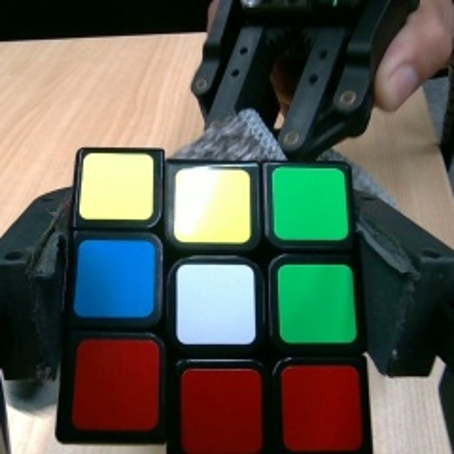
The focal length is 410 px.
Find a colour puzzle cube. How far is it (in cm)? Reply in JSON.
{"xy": [212, 364], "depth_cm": 8.1}
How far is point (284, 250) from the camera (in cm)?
8.7
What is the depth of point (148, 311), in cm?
8.3
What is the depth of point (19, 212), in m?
0.312
